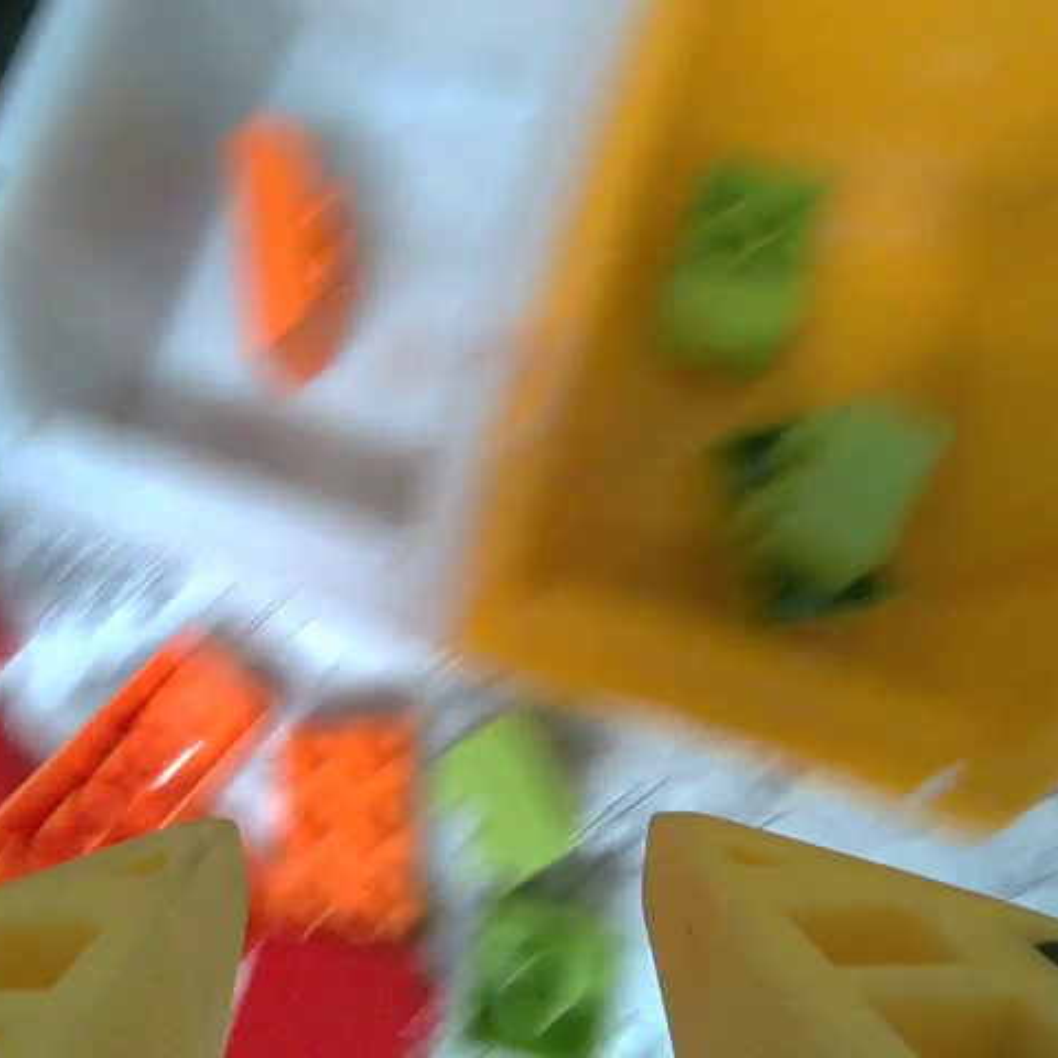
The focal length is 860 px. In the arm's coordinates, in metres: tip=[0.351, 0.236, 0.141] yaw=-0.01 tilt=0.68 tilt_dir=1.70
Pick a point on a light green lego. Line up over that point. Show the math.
Light green lego: pixel (503, 772)
Where the gripper would land: (489, 796)
Gap right in the picture ≈ 0.004 m
Gap up in the picture ≈ 0.005 m
Picture right, in the arm's axes = (cos(yaw), sin(yaw)) = (cos(-0.01), sin(-0.01)) = (1.000, -0.010)
Picture up, in the arm's axes = (-sin(yaw), cos(yaw)) = (0.010, 1.000)
Move = gap right × picture right + gap up × picture up = 0.004 × (1.000, -0.010) + 0.005 × (0.010, 1.000) = (0.004, 0.005) m
New position = tip + move = (0.351, 0.236) + (0.004, 0.005) = (0.355, 0.241) m
Distance to move = √(0.004² + 0.005²) = 0.006 m
Lined up to begin with (within 0.02 m)? 0.006 < 0.02, so yes
